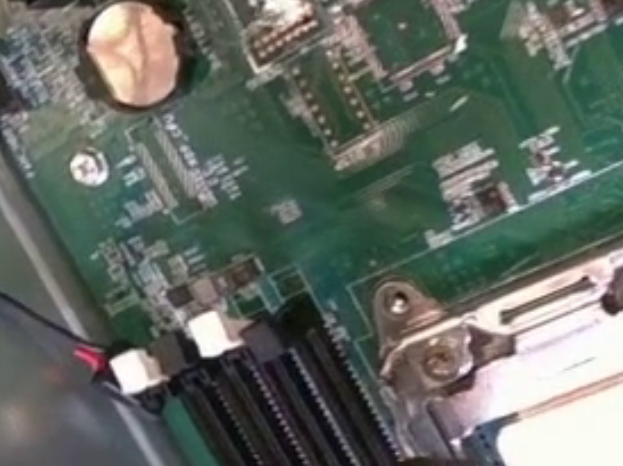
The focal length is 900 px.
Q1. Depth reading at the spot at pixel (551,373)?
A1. 16.0 cm

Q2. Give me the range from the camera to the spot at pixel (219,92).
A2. 17.7 cm

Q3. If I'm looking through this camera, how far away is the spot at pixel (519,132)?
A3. 15.9 cm

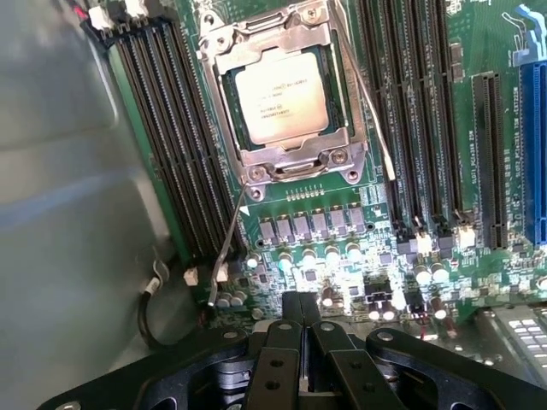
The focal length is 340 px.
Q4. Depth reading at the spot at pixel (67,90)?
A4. 15.9 cm

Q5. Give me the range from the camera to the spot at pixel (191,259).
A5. 21.6 cm

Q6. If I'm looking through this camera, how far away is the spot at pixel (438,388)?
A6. 8.6 cm

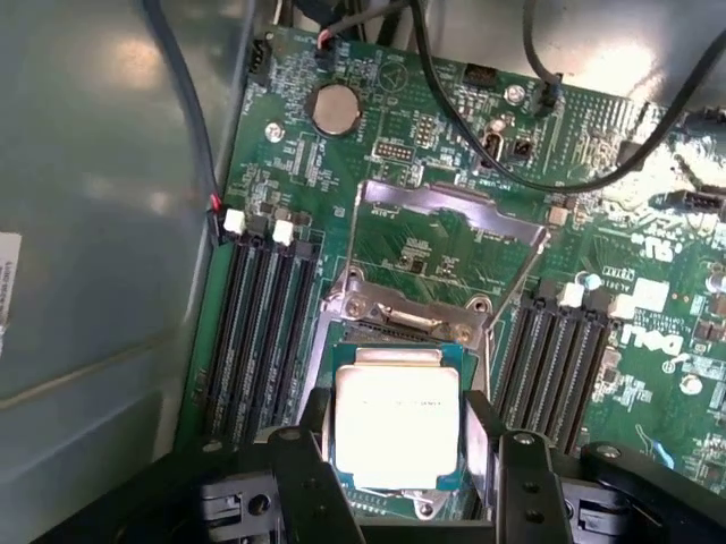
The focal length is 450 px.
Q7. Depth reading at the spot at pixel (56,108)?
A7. 9.8 cm

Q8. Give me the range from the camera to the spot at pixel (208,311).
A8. 20.0 cm

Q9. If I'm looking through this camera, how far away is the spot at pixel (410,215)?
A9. 19.0 cm

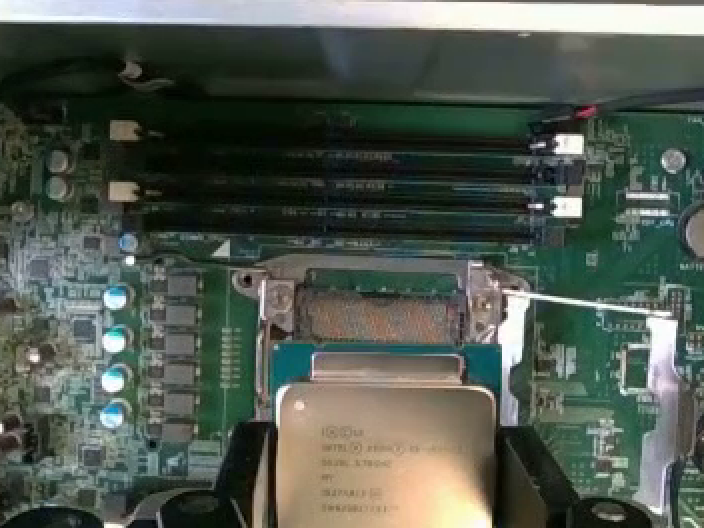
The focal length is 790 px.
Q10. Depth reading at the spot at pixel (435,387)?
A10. 14.5 cm

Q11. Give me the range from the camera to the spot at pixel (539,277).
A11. 27.8 cm

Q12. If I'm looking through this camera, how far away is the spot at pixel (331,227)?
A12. 27.6 cm

